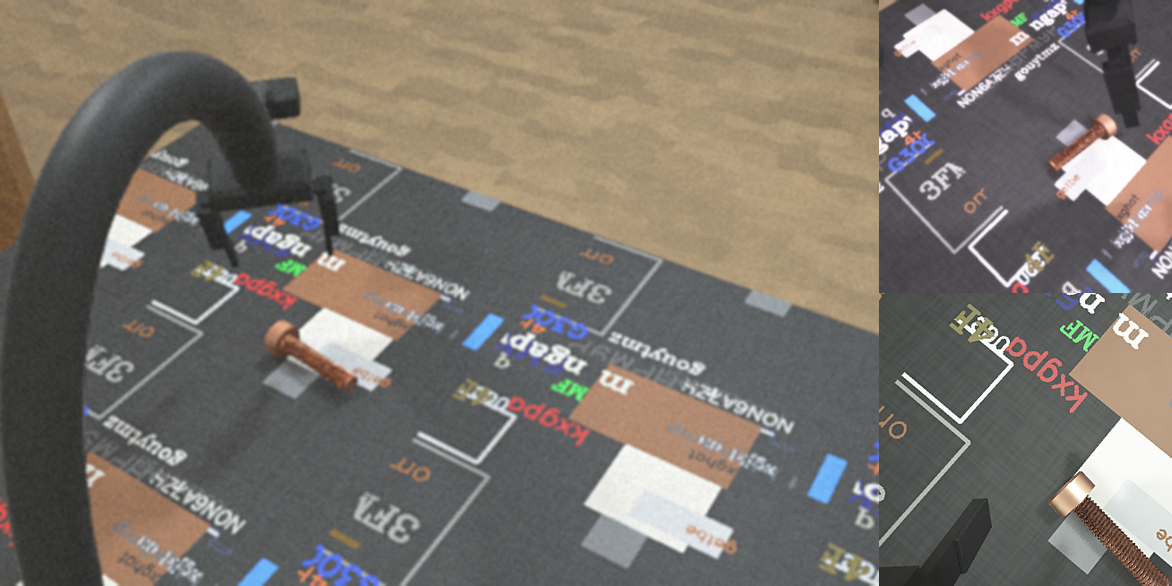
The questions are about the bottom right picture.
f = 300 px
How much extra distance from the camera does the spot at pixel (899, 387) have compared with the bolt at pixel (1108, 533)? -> 3.2 inches
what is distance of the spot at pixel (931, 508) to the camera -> 12.1 inches
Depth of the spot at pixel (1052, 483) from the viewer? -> 11.1 inches
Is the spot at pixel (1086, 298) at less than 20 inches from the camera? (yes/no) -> Yes
